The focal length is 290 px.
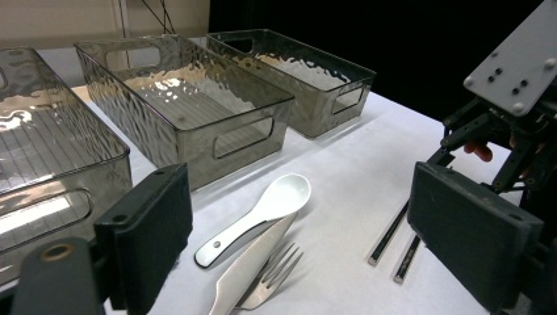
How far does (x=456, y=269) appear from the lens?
3.06 inches

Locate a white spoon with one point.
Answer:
[276,202]

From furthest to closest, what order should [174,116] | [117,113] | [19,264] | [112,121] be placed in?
[174,116], [112,121], [117,113], [19,264]

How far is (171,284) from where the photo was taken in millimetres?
214

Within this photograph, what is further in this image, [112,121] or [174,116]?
[174,116]

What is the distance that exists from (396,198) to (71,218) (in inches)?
12.99

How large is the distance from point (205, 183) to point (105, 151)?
3.78 inches

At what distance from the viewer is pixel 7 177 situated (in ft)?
0.871

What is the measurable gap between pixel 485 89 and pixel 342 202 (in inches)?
6.63

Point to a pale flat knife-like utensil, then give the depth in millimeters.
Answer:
[246, 269], 220 millimeters

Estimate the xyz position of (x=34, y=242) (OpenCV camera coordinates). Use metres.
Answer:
(-0.164, 0.057, 0.190)

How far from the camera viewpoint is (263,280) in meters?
0.229

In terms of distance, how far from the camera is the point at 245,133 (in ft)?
1.284

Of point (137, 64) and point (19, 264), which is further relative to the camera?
point (137, 64)

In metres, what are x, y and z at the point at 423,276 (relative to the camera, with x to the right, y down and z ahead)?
(0.131, 0.107, 0.257)

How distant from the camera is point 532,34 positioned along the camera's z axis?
0.212 metres

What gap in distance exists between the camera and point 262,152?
34.7 centimetres

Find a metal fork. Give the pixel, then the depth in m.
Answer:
(276,267), 0.240 m

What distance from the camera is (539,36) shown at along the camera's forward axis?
0.209m
